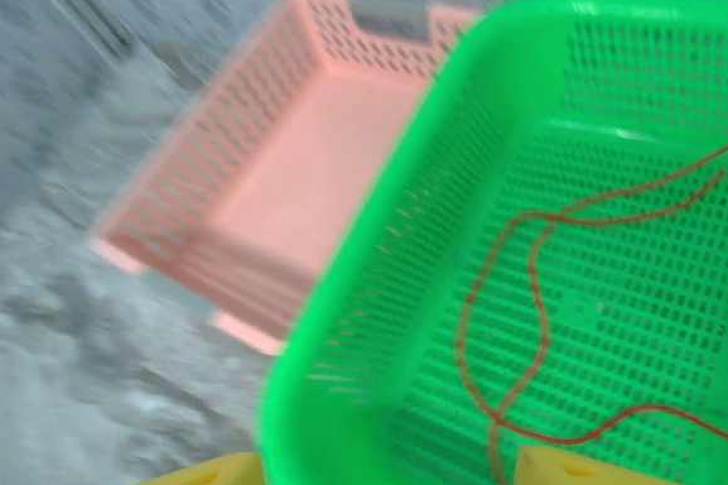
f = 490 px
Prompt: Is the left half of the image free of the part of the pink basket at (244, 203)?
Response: No.

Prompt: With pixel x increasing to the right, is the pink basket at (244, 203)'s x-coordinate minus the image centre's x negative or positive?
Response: Negative.

